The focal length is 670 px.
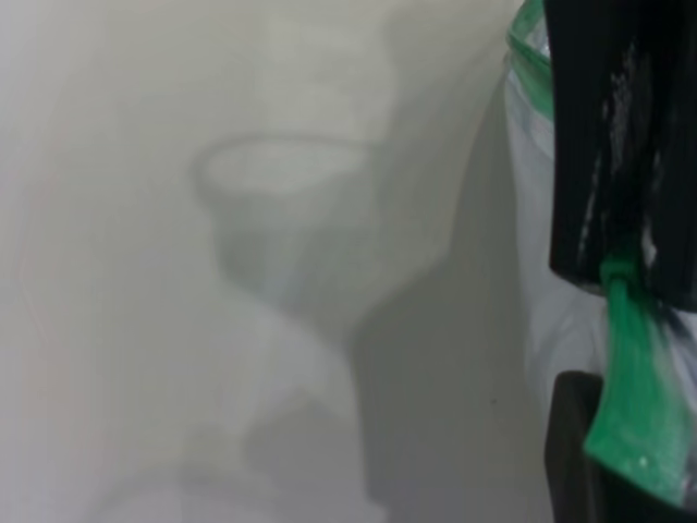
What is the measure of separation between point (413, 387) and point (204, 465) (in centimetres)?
7.3

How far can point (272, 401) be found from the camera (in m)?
0.222

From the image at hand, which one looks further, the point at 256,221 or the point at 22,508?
the point at 256,221

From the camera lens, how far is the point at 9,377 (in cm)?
21.7

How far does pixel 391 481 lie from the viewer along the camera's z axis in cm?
21.1

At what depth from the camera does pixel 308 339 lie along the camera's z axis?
23.7 centimetres

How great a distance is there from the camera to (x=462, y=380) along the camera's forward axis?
0.233m

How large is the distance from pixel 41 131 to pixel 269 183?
0.097 m

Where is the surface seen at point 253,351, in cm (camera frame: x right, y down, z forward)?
(-3.6, 2.9, 23.2)

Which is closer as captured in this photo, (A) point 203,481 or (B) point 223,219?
(A) point 203,481

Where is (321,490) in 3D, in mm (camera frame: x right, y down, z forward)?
(-10, 68, 206)

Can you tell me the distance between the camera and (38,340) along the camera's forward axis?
22.6cm

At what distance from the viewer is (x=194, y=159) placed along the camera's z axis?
27.7 cm

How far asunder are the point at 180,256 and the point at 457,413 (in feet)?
0.383

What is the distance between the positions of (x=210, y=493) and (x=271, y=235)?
99 mm

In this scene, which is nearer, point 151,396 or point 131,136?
point 151,396

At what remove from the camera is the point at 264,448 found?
0.212 m

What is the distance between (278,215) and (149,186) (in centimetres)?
5.3

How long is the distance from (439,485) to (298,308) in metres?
0.078

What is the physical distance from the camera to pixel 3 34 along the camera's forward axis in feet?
1.013

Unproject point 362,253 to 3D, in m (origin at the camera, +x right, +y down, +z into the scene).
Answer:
(0.002, -0.006, 0.258)
